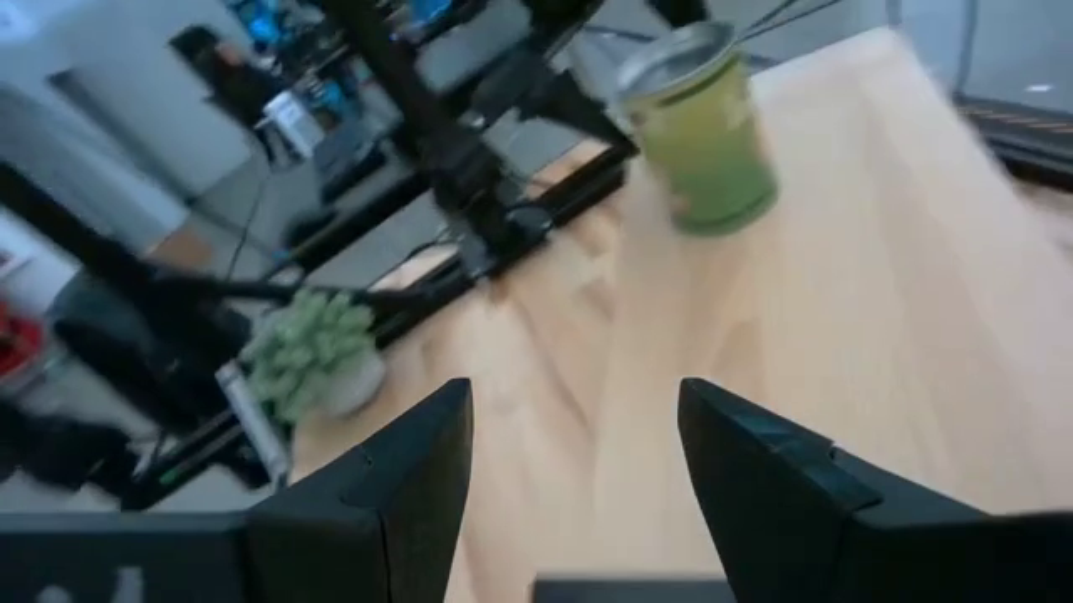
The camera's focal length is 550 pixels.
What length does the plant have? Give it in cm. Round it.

14 cm

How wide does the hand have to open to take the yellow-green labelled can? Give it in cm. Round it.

6 cm

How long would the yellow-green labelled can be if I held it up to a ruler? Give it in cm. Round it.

13 cm

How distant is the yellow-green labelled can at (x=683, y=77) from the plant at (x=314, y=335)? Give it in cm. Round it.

46 cm

